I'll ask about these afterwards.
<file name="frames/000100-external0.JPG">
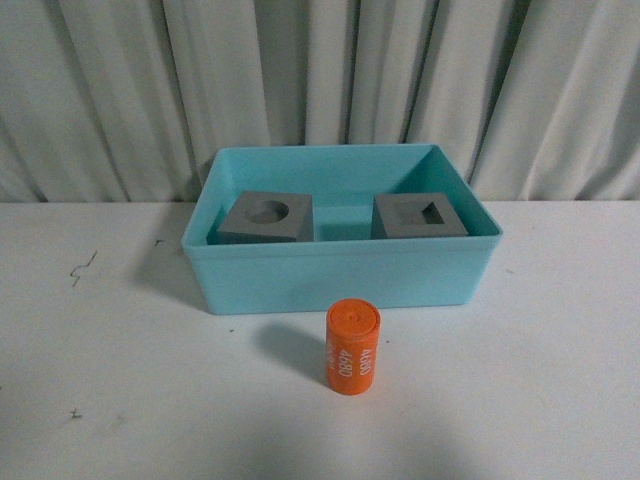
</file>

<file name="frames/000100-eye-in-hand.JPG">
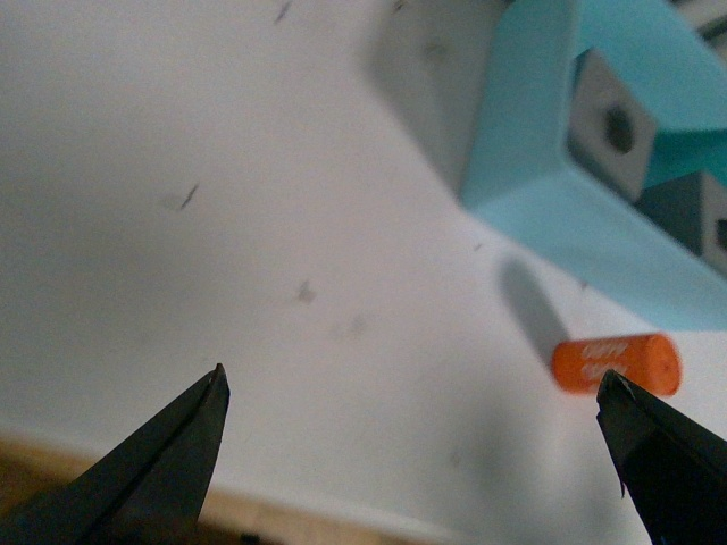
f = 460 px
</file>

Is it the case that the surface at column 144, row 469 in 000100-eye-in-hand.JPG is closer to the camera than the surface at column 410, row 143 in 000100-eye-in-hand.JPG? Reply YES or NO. YES
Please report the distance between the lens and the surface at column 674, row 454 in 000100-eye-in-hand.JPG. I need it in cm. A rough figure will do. roughly 8cm
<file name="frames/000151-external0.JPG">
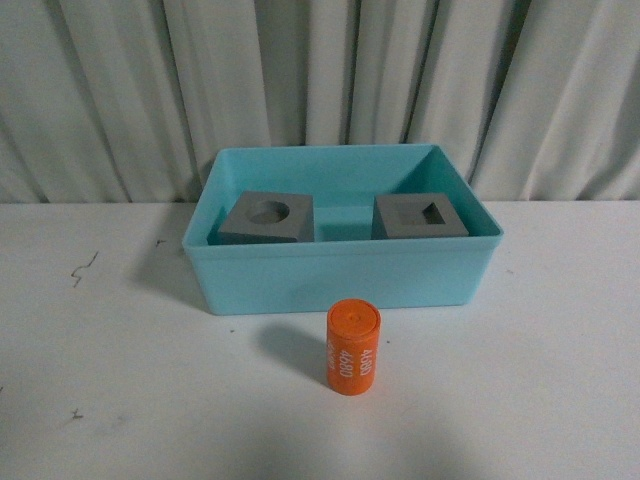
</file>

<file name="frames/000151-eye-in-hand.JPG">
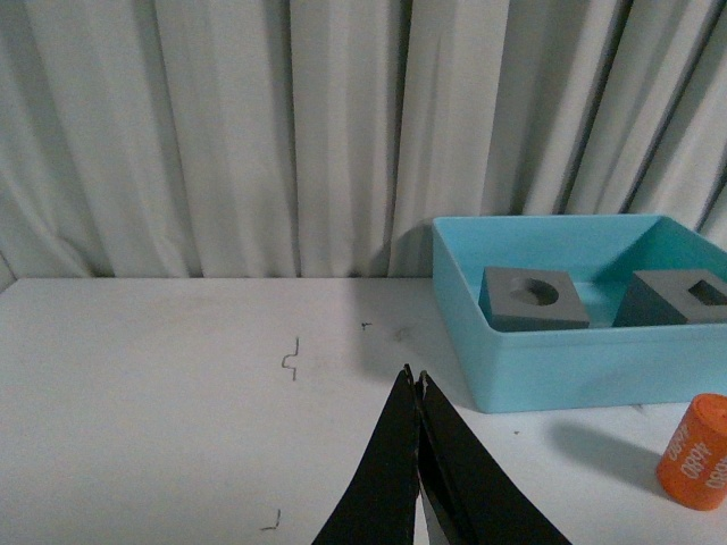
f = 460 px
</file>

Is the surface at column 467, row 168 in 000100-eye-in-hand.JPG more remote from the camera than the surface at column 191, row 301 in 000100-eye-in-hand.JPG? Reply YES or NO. YES
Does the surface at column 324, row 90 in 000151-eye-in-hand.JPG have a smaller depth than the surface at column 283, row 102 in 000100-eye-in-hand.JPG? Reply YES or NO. NO
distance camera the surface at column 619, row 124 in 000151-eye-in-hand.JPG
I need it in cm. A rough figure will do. roughly 51cm
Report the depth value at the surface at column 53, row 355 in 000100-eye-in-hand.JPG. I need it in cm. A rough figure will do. roughly 21cm
